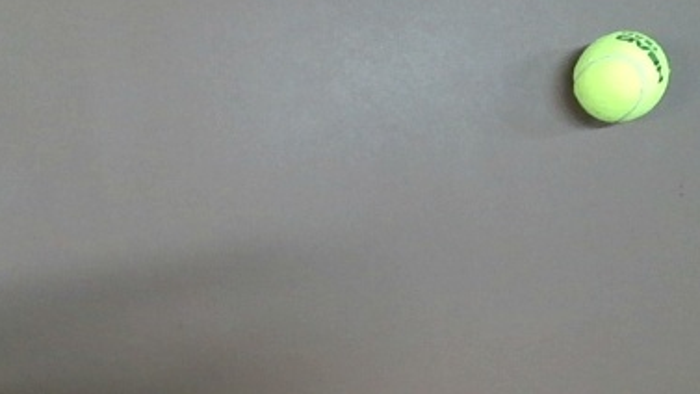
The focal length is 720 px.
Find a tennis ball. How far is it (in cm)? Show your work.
Pixel: (622, 71)
Opposite edges: (622, 32), (622, 121)
Size in pixels = 121 − 32 = 89 px
Physical size ≈ 6.4 cm
Distance = focal length × physical size ÷ size in pixels = 720 × 6.4 ÷ 89 = 51.8 cm
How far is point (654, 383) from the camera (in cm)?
62.3
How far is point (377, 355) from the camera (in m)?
0.620
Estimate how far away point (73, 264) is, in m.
0.607
